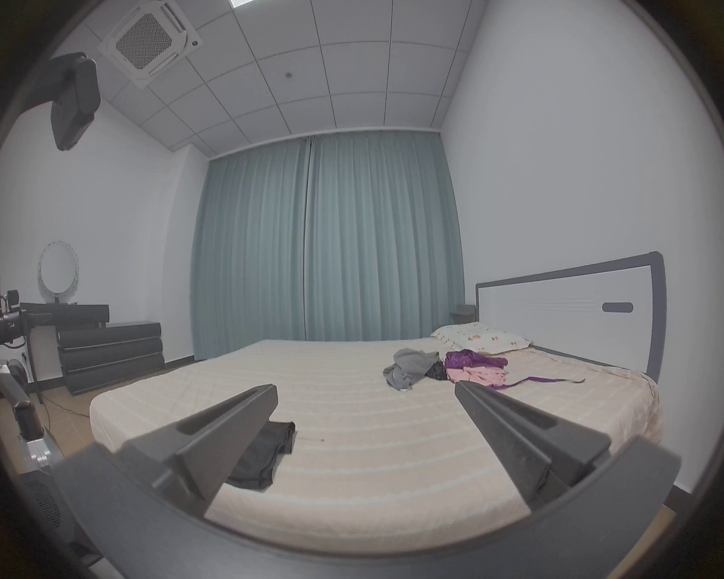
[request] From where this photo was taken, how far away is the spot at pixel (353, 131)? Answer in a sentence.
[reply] The depth of the spot at pixel (353, 131) is 2.09 meters.
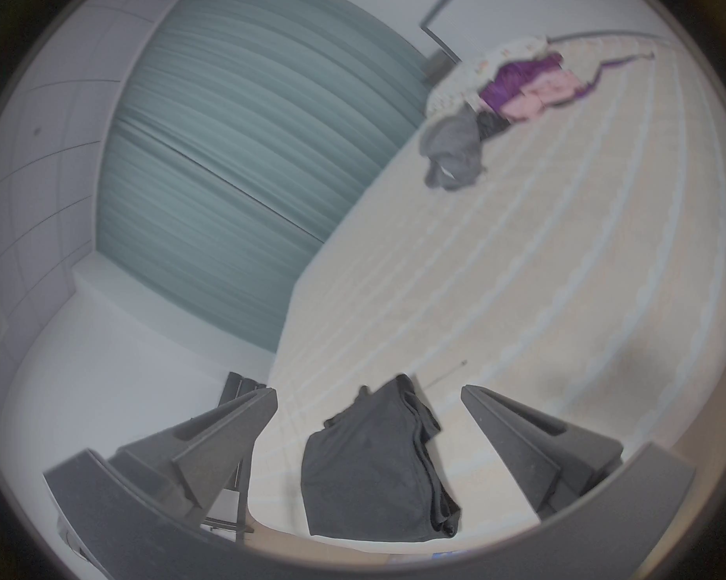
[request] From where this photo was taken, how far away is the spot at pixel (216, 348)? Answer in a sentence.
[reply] The depth of the spot at pixel (216, 348) is 1.97 meters.
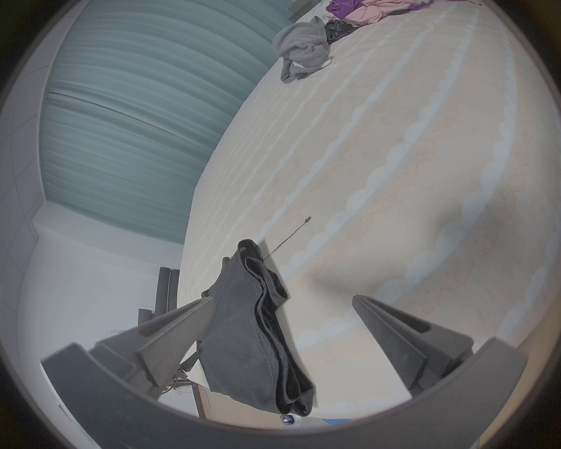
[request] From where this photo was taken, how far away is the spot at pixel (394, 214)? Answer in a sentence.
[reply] The depth of the spot at pixel (394, 214) is 0.10 meters.
